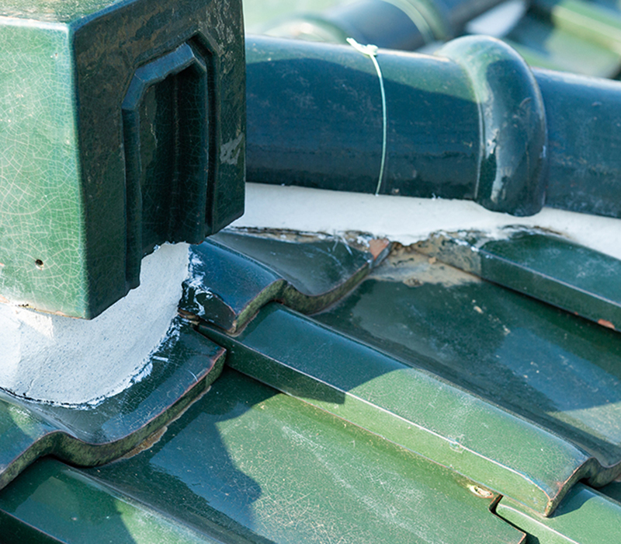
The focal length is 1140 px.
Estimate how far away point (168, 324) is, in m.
1.09
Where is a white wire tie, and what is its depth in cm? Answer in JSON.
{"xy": [372, 55], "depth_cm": 129.3}
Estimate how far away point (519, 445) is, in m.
1.02
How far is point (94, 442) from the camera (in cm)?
96.6
